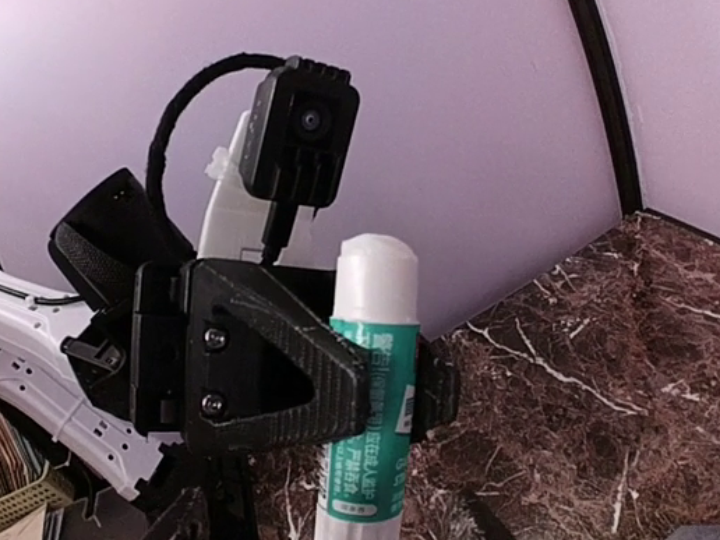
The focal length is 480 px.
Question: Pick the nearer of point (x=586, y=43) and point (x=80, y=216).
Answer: point (x=80, y=216)

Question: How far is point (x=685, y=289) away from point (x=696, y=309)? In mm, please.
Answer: 39mm

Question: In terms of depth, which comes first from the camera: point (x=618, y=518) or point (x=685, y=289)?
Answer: point (x=618, y=518)

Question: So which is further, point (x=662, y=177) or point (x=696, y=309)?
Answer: point (x=662, y=177)

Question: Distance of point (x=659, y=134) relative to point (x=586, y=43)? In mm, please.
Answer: 172mm

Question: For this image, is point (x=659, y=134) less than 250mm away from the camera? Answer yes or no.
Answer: no

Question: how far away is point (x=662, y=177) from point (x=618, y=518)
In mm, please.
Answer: 525mm

